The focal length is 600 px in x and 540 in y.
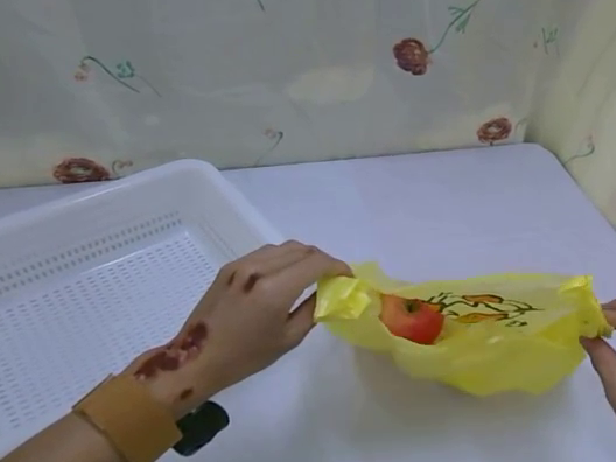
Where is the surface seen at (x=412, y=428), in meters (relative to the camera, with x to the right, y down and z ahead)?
(0.110, 0.224, 0.637)

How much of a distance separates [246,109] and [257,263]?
45.2 centimetres

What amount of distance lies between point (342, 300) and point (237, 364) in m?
0.079

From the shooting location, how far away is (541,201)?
0.901 meters

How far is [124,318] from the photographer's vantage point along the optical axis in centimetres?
73.5

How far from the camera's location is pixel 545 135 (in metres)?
0.974

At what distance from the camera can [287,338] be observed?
1.383 feet

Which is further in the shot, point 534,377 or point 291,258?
point 534,377

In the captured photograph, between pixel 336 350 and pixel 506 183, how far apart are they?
0.431 metres

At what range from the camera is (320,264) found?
0.422m

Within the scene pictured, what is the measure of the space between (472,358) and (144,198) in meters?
0.455

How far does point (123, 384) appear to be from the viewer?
15.55 inches

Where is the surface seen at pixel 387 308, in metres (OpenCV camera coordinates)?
(0.088, 0.094, 0.662)

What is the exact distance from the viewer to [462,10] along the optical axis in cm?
73.1

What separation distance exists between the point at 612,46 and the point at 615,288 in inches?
15.11

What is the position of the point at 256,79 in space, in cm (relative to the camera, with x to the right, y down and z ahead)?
(-6.7, -21.9, 77.4)

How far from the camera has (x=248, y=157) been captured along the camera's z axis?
0.891 metres

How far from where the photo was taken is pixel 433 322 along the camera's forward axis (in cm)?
66.9

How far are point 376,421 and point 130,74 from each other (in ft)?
1.699
